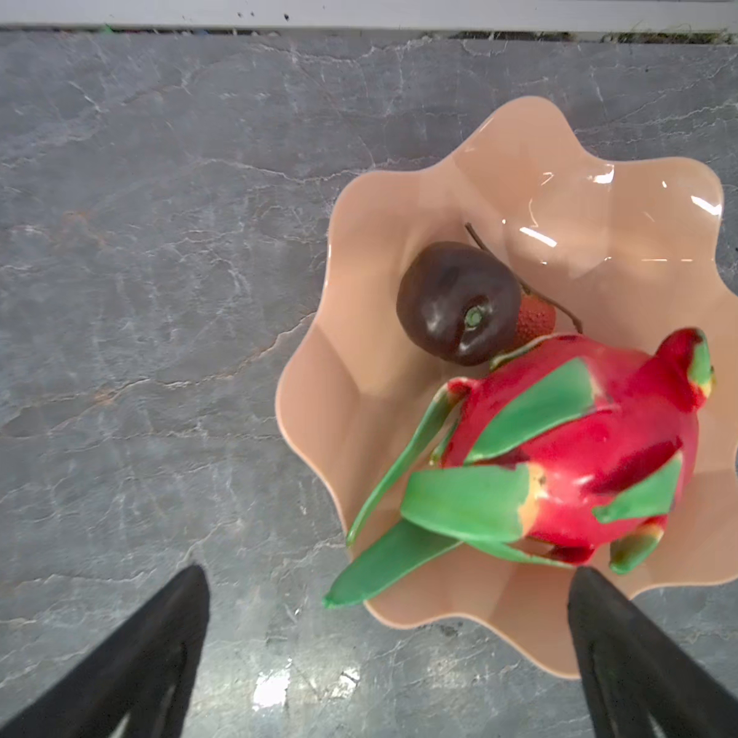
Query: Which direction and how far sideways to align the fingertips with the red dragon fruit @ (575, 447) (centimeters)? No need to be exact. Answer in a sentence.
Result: To be in line with the red dragon fruit @ (575, 447), the fingertips should slide 8 cm right.
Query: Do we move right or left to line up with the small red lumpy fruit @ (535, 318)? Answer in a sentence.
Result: With the gripper as reference, the small red lumpy fruit @ (535, 318) sits to the right.
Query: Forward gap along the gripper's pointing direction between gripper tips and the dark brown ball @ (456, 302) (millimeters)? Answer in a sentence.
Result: The axial distance from the jaws to the dark brown ball @ (456, 302) is 122 mm.
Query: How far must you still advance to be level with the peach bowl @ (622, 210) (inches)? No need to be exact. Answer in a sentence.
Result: For the fingertips to be even with the peach bowl @ (622, 210), the arm must advance 7 in.
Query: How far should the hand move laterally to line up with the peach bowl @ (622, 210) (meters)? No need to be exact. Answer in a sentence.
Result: The left/right displacement of the peach bowl @ (622, 210) relative to the tool tip is 0.13 m right.
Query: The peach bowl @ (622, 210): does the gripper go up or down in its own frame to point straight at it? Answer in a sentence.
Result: In the tool frame, pointing straight at the peach bowl @ (622, 210) requires the gripper to move up.
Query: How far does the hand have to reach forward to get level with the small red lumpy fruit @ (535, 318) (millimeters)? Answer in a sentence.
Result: The small red lumpy fruit @ (535, 318) lies ahead of the gripper tips, along the gripper axis, by 147 mm.
